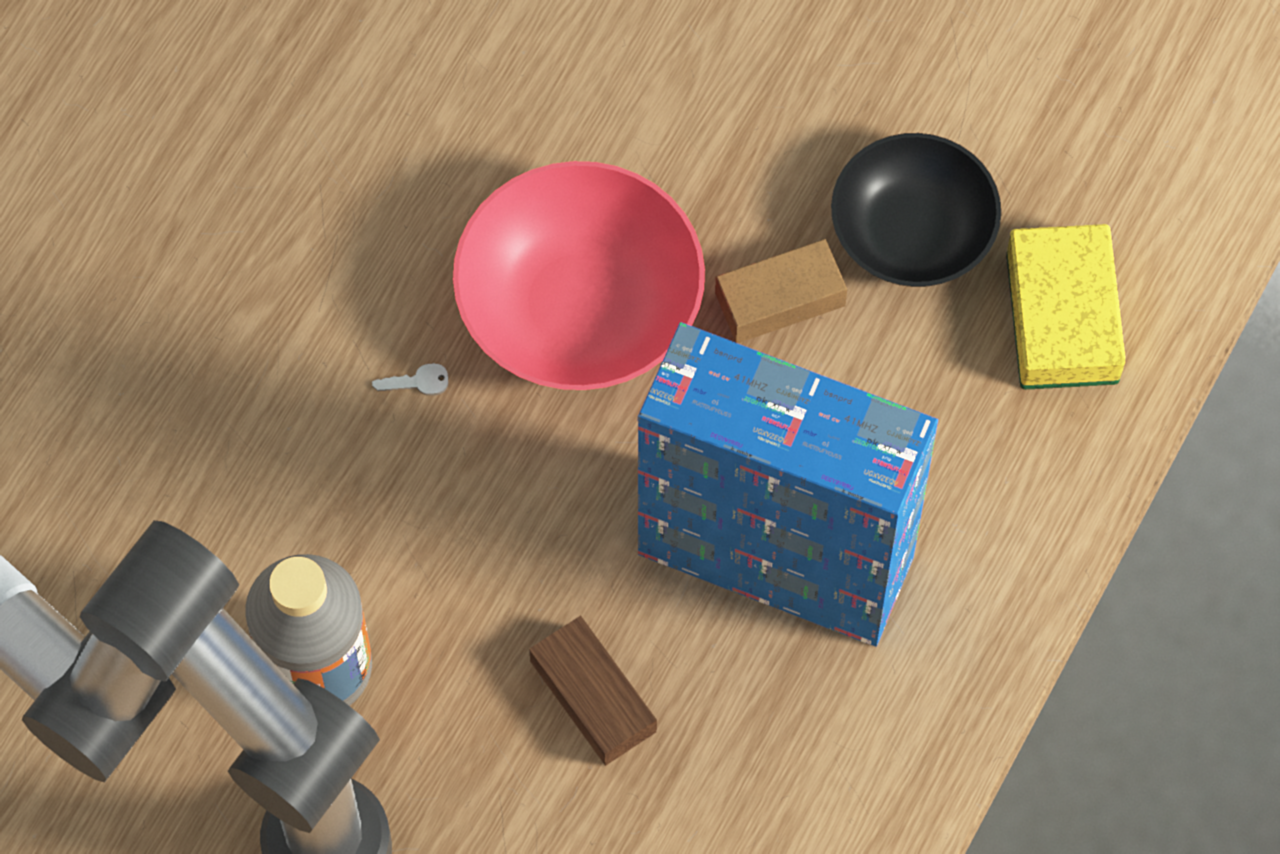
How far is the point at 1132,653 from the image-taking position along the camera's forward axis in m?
3.035

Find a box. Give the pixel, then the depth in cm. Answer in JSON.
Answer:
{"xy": [780, 483], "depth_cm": 212.6}

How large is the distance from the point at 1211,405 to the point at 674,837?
0.993m

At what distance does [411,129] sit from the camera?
242.3cm

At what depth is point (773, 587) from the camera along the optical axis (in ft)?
7.462

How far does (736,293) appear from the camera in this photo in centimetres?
235.3

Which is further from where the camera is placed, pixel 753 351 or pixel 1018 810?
pixel 1018 810

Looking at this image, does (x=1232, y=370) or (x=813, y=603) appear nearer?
(x=813, y=603)

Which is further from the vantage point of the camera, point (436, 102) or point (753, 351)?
point (436, 102)

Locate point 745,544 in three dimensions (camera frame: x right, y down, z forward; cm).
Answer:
(5.9, 6.6, 223.0)

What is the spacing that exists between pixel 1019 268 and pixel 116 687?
2.073ft

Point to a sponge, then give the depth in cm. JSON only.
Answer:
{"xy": [1065, 307], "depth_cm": 234.1}

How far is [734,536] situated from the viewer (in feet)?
7.303

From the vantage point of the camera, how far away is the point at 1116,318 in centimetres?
233.9

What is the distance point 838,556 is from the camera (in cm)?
218.9

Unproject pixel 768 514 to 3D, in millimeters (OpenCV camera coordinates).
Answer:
(70, 48, 2175)

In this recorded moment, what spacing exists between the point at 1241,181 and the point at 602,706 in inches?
20.29

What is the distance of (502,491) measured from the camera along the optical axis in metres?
2.333

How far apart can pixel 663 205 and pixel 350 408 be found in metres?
0.221
